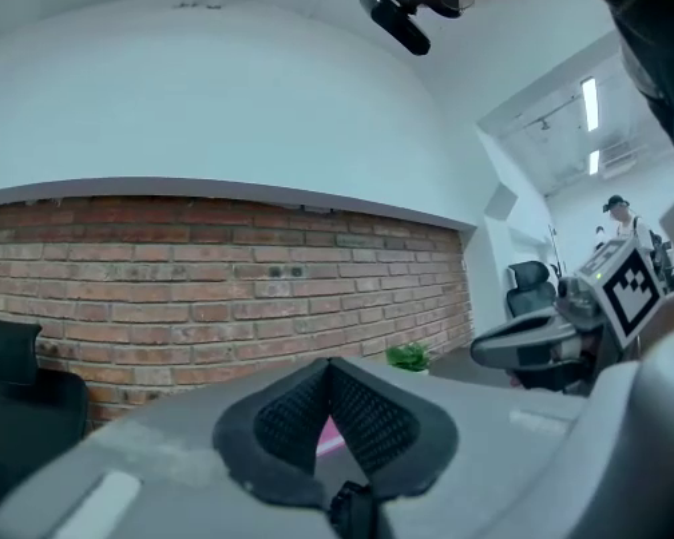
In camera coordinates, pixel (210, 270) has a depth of 51.8 cm.
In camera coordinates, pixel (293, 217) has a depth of 66.9 cm.
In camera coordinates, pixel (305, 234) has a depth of 68.0 cm.
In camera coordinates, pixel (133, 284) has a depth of 40.2 cm.
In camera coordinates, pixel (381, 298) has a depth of 78.7 cm.
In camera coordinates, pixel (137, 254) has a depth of 41.6 cm.
